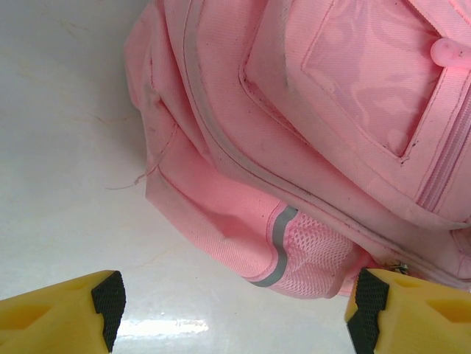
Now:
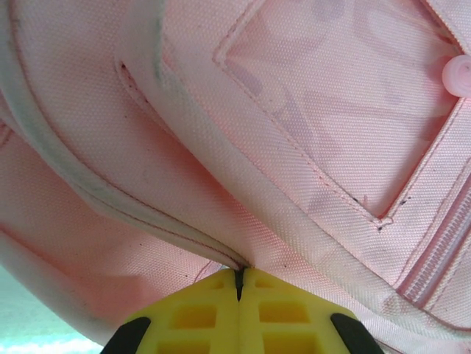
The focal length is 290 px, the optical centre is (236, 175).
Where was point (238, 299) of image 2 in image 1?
on the gripper
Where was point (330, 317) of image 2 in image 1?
on the gripper
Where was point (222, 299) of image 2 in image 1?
on the gripper
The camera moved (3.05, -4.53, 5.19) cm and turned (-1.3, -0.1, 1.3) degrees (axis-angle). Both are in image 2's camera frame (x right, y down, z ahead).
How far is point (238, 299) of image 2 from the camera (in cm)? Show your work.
In image 1: it moves with the camera, so can't triangulate
Depth by eye ≈ 7.1 cm
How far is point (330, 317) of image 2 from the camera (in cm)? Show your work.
In image 1: it moves with the camera, so can't triangulate
Depth by eye ≈ 6.2 cm
